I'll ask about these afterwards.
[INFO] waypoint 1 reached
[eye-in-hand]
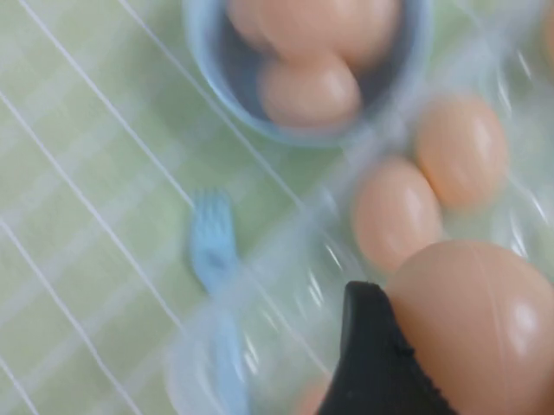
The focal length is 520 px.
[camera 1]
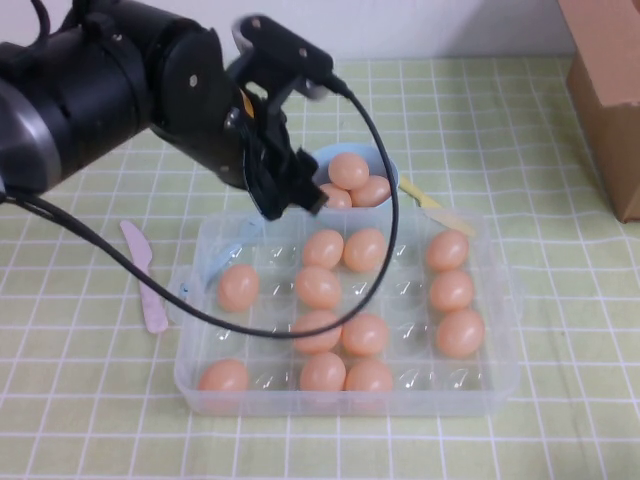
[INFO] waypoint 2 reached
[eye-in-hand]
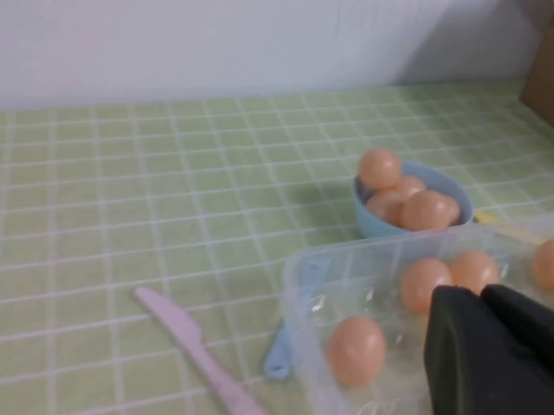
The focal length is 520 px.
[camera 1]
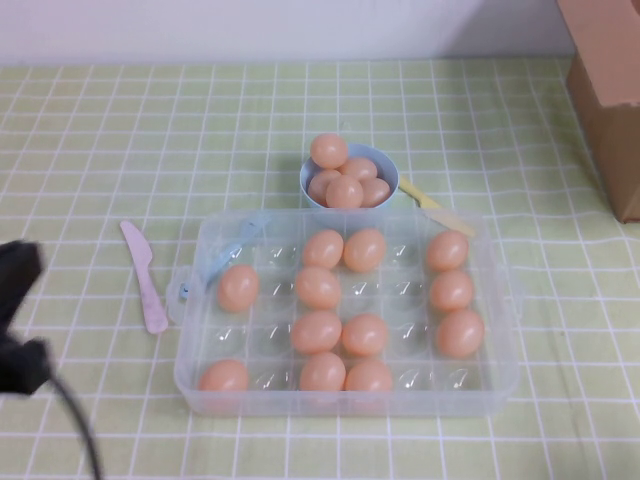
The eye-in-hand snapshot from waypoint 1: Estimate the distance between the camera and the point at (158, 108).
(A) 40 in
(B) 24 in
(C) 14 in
C
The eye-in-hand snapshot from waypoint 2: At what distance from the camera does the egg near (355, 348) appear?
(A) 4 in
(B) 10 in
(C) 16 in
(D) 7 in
C
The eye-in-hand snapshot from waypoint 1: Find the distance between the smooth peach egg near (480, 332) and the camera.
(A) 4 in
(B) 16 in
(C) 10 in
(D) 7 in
A
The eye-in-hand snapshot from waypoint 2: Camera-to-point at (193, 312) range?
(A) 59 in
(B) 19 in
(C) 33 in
B
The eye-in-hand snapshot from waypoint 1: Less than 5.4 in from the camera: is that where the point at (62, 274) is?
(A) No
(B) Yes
A
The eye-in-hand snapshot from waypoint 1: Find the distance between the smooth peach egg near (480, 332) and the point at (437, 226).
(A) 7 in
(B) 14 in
A
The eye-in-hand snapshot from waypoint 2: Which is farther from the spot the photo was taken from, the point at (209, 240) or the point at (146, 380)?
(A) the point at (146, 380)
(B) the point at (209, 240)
B
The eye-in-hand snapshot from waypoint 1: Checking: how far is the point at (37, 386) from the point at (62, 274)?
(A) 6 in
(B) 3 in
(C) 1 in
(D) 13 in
B
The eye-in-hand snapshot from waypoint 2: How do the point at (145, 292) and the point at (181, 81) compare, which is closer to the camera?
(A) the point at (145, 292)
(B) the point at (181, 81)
A
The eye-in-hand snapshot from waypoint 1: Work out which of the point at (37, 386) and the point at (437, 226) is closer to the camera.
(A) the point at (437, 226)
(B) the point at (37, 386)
A
